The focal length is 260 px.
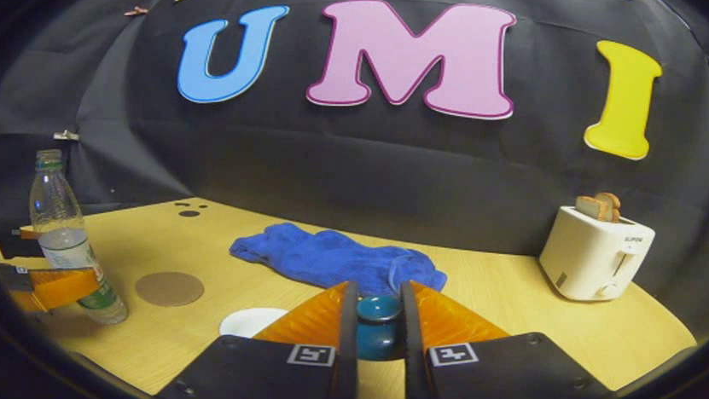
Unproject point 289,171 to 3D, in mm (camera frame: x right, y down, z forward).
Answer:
(-136, -65, 525)

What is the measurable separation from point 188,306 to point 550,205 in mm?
613

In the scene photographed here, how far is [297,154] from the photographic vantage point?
0.503 m

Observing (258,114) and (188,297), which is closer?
(188,297)

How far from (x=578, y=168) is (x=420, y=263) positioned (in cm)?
37.3

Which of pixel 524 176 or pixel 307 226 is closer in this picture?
pixel 524 176

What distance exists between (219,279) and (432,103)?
0.452 meters

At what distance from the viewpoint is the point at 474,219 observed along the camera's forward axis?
45.2 cm

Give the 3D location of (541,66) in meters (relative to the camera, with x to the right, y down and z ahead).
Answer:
(0.327, -0.276, 0.298)

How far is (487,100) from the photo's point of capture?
1.183 feet

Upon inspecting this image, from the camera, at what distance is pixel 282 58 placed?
428mm

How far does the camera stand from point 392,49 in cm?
37.0

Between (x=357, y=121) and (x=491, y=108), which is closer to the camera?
(x=491, y=108)

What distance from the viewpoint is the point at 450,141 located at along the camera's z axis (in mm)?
411

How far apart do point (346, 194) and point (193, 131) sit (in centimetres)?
48.8

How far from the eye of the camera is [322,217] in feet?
1.800

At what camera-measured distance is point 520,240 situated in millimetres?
439

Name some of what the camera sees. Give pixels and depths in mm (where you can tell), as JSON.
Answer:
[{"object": "coaster", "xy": [170, 287]}, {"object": "water bottle", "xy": [69, 238]}, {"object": "teacup lid", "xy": [377, 325], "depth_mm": 108}]
